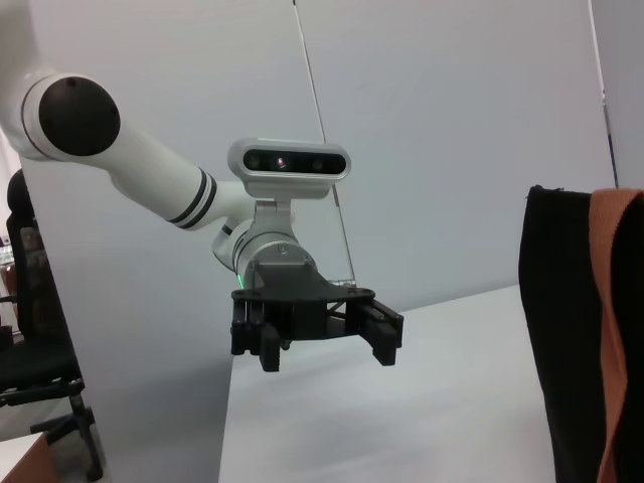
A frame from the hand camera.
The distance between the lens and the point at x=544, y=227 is 34.7 centimetres.
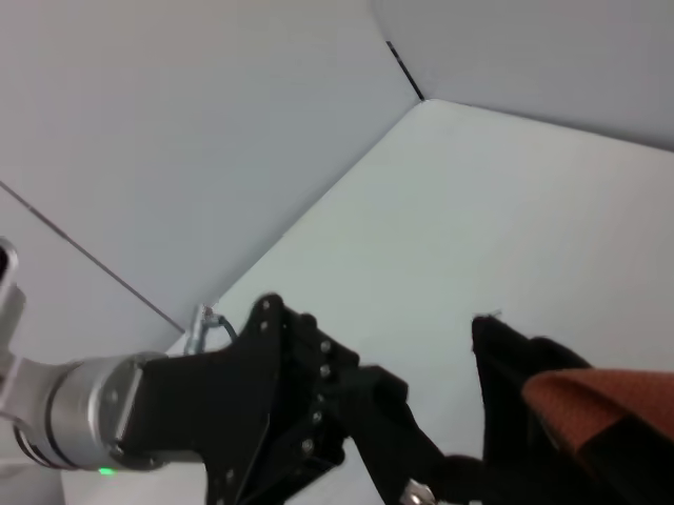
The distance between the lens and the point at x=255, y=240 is 76.7 centimetres.
